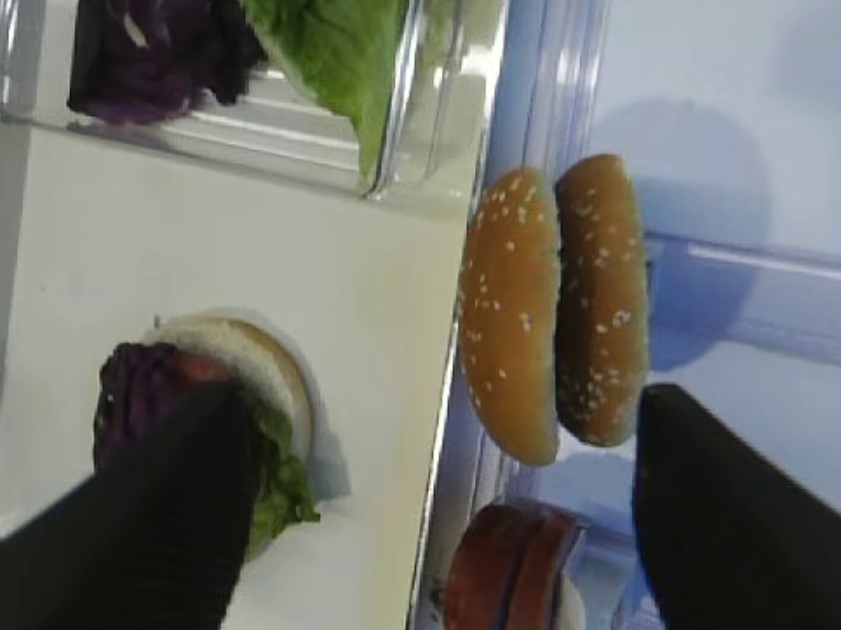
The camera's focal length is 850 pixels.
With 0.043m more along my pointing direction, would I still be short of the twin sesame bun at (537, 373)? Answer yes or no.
yes

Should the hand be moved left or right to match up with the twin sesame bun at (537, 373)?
Right.

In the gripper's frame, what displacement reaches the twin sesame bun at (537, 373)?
Right 0.024m / down 0.041m / forward 0.085m.

